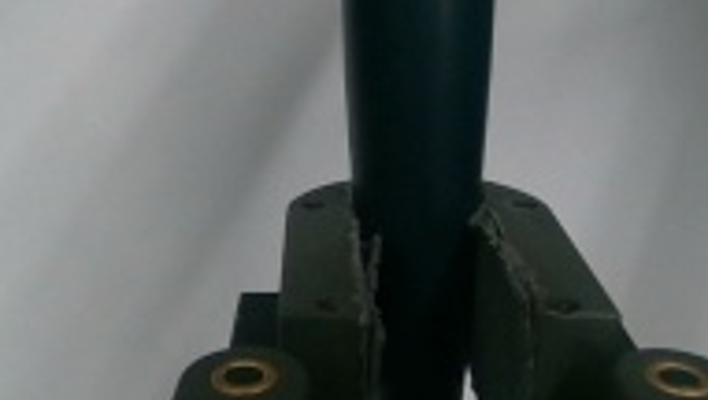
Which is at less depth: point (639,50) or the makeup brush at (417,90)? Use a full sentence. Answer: Of point (639,50) and the makeup brush at (417,90), the shallower in depth is the makeup brush at (417,90).
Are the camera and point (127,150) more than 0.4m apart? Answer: nope
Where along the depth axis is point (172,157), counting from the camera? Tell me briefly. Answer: In this image, the depth of point (172,157) is roughly 23.5cm.
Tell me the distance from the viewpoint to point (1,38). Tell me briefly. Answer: The depth of point (1,38) is 25.9cm.
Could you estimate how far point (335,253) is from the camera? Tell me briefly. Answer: The camera is separated from point (335,253) by 9.1cm.
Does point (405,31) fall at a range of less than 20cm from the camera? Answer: yep
